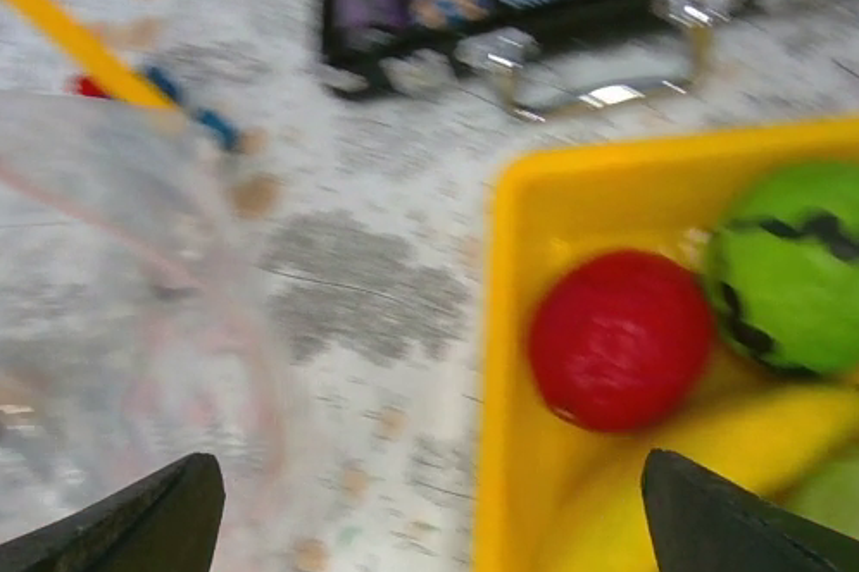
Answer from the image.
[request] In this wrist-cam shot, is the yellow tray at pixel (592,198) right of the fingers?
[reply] yes
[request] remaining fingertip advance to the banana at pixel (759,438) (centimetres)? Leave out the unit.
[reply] 6.7
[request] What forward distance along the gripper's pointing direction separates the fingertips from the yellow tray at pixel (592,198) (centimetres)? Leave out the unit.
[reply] 19.0
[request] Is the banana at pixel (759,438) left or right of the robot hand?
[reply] right
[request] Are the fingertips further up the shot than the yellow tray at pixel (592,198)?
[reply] no
